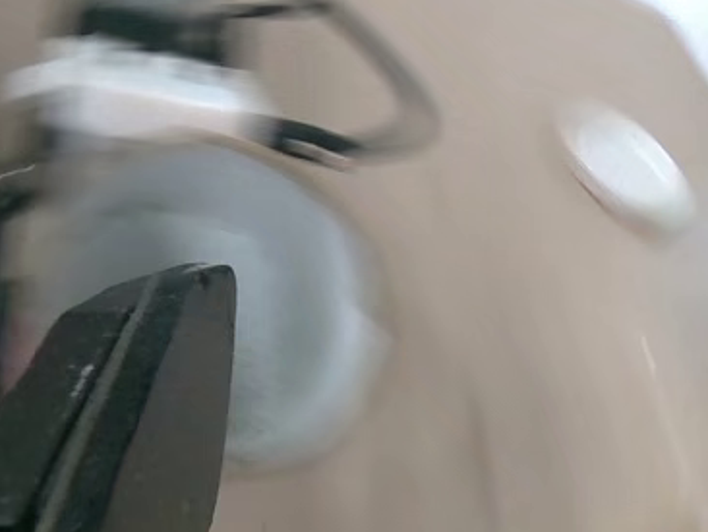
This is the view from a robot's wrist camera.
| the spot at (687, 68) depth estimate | 30 in |
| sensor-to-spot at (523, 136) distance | 20 in |
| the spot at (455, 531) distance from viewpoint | 13 in |
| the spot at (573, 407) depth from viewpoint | 16 in |
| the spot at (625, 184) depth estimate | 21 in |
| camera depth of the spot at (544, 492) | 14 in |
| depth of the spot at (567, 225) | 19 in |
